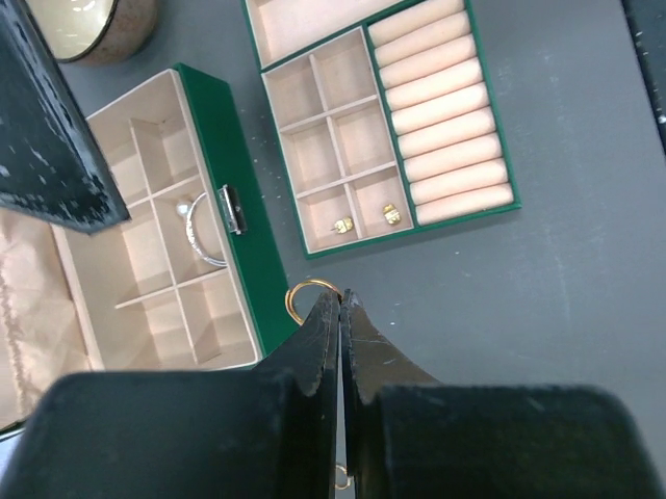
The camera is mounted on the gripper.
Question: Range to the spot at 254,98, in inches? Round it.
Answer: Roughly 13 inches.

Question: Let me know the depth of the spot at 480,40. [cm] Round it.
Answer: Somewhere near 25 centimetres.

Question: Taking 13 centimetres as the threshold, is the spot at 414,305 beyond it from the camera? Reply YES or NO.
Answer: YES.

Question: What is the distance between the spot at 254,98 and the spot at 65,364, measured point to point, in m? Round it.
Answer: approx 0.28 metres

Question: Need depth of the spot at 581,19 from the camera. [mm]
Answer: About 247 millimetres from the camera.

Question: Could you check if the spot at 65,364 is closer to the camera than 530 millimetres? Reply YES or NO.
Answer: YES.

